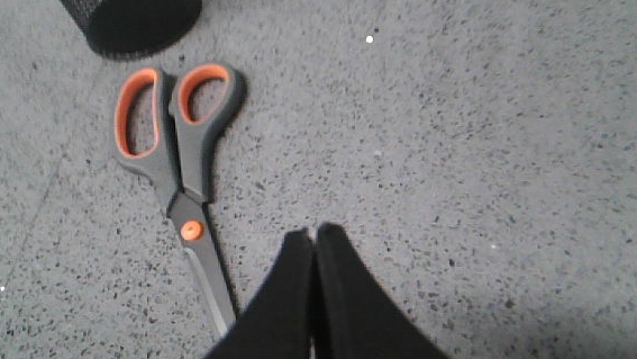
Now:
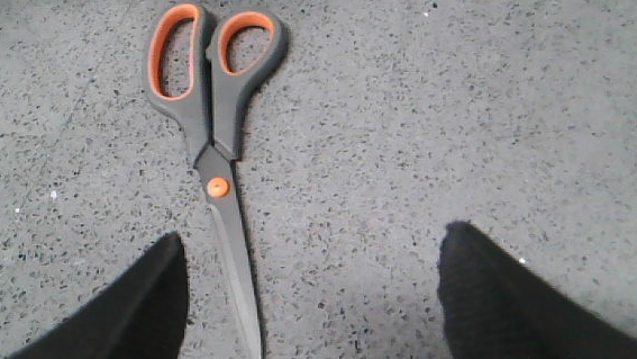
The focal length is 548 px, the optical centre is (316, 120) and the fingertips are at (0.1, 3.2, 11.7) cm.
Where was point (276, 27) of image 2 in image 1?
[231, 74]
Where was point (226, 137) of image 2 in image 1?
[194, 182]
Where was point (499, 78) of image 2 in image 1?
[445, 82]
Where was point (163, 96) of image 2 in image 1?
[131, 155]
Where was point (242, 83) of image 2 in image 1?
[204, 130]
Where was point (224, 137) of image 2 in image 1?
[193, 182]
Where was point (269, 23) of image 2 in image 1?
[223, 72]
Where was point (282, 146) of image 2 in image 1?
[251, 182]
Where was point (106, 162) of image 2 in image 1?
[83, 228]
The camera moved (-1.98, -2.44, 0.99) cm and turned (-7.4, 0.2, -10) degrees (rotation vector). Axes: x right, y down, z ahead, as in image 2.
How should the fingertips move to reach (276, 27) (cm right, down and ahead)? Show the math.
In image 1: (231, 74)
Lens distortion: small
With the camera's turn undone = (231, 74) rotated by (7.4, -0.2, 10) degrees = (243, -13)
Disparity in y = -13 - 27 = -40 px
Pixels from centre = -13 - 120 = -133 px
Depth = (focal length × move down - pixels from centre × move ahead) / disparity = (548 × (-2.44) - (-133) × 0.99) / (-40) = (-1337.12 - (-131.67)) / (-40) = -1205.45 / (-40) = 30.1 cm
Right of the camera = (x - centre x) × depth / focal length = (276 - 316) × 30.1 / 548 = -2.2 cm
Down from the camera = (y - centre y) × depth / focal length = (27 - 120) × 30.1 / 548 = -5.1 cm
Offset = (right, down, depth) - fingertips = (-2.2, -5.1, 30.1) - (0.1, 3.2, 11.7) = (-2.3, -8.3, 18.4) cm
Is that point where the fingertips would close? no
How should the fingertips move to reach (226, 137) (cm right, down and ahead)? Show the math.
In image 1: (194, 182)
Lens distortion: small
With the camera's turn undone = (194, 182) rotated by (7.4, -0.2, 10) degrees = (190, 89)
Disparity in y = 89 - 137 = -48 px
Pixels from centre = 89 - 120 = -31 px
Depth = (focal length × move down - pixels from centre × move ahead) / disparity = (548 × (-2.44) - (-31) × 0.99) / (-48) = (-1337.12 - (-30.69)) / (-48) = -1306.43 / (-48) = 27.2 cm
Right of the camera = (x - centre x) × depth / focal length = (226 - 316) × 27.2 / 548 = -4.5 cm
Down from the camera = (y - centre y) × depth / focal length = (137 - 120) × 27.2 / 548 = 0.8 cm
Offset = (right, down, depth) - fingertips = (-4.5, 0.8, 27.2) - (0.1, 3.2, 11.7) = (-4.6, -2.4, 15.5) cm
Is that point where the fingertips would close? no
